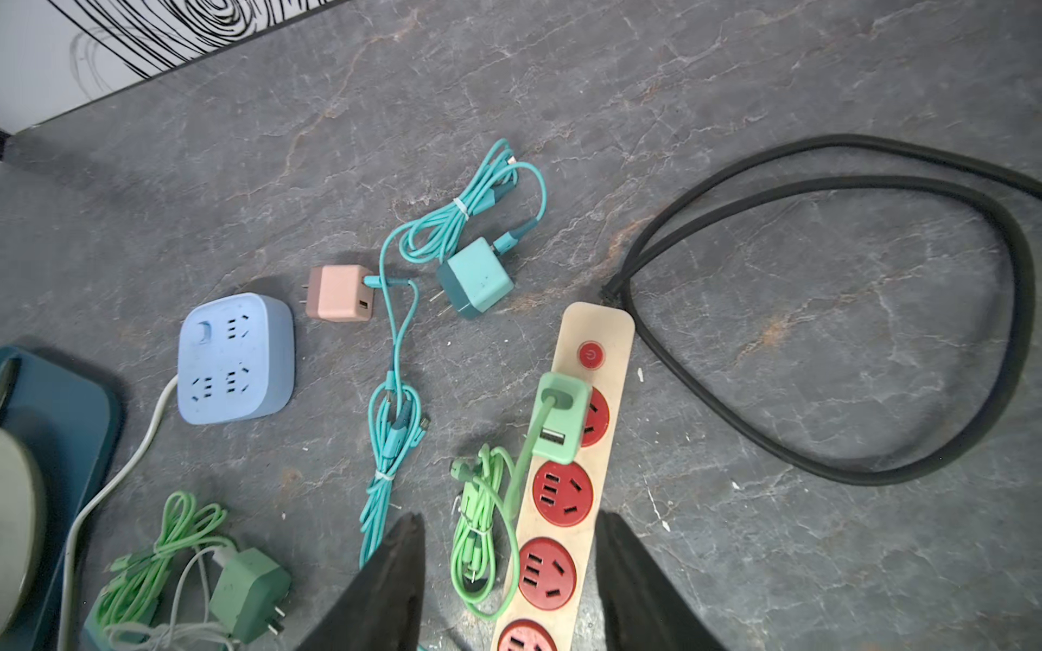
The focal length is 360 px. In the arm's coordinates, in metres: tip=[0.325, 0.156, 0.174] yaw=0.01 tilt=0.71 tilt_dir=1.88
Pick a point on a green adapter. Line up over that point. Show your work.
Green adapter: at (558, 416)
Spot straight below the gripper: (566, 460)
Error right in the picture ≈ 0.002 m
Error up in the picture ≈ 0.026 m
Picture right, in the arm's axes = (cos(yaw), sin(yaw)) = (cos(0.01), sin(0.01)) = (1.000, 0.010)
Picture up, in the arm's axes = (-sin(yaw), cos(yaw)) = (-0.010, 1.000)
Move = error right × picture right + error up × picture up = 0.002 × (1.000, 0.010) + 0.026 × (-0.010, 1.000) = (0.002, 0.026) m
Goal = tip + move = (0.325, 0.156) + (0.002, 0.026) = (0.327, 0.182) m
Distance to move = √(0.002² + 0.026²) = 0.026 m
Lined up before the move (within 0.02 m)? 0.026 ≥ 0.02, so no
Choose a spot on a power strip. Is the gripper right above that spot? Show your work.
Power strip: at (592, 332)
Spot straight below the gripper: (566, 460)
Error right in the picture ≈ 0.019 m
Error up in the picture ≈ 0.074 m
Picture right, in the arm's axes = (cos(yaw), sin(yaw)) = (cos(0.01), sin(0.01)) = (1.000, 0.010)
Picture up, in the arm's axes = (-sin(yaw), cos(yaw)) = (-0.010, 1.000)
Move = error right × picture right + error up × picture up = 0.019 × (1.000, 0.010) + 0.074 × (-0.010, 1.000) = (0.018, 0.074) m
Goal = tip + move = (0.325, 0.156) + (0.018, 0.074) = (0.343, 0.230) m
Distance to move = √(0.018² + 0.074²) = 0.076 m
Lined up (within 0.02 m)? 0.076 ≥ 0.02, so no
